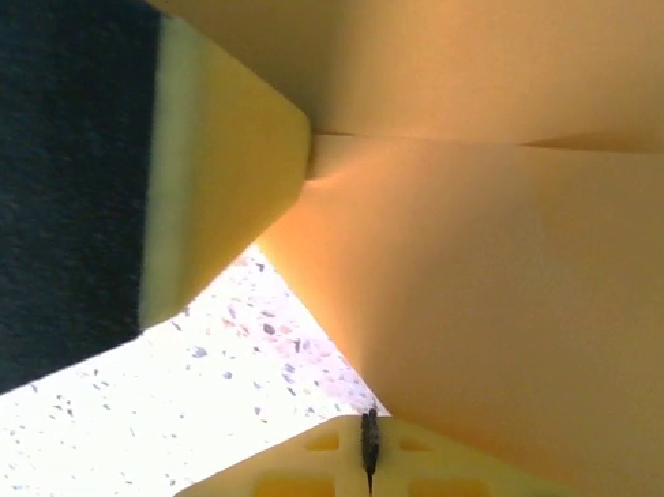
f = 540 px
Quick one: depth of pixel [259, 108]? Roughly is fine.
7 cm
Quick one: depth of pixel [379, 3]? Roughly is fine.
8 cm
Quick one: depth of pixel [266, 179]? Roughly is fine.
8 cm
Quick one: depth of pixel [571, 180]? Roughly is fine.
8 cm
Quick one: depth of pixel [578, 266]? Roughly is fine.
8 cm
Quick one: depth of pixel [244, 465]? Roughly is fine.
7 cm
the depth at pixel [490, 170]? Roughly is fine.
8 cm
